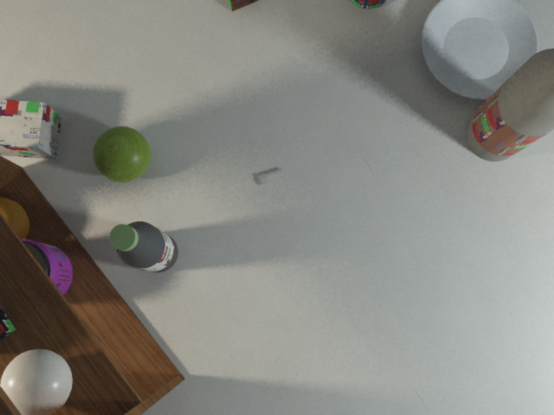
- From the camera, how far is the ball at (37, 382)?
(A) 62.2cm (B) 128.9cm
- A
- Say whether the bottle at (144, 246) sits closer to the lens than the plate at (478, 44) does.
(A) Yes (B) No
- A
- please estimate depth for the point at (99, 329)
(A) 452.1cm (B) 96.1cm (C) 208.4cm
- B
- what is distance of the point at (368, 379) to the camera
(A) 45.9cm (B) 95.9cm (C) 21.9cm (D) 200.7cm
- B
- Compute the norm of the vector from the ball at (37, 382) to the bottle at (144, 246).
(A) 23.1cm (B) 39.1cm
- A
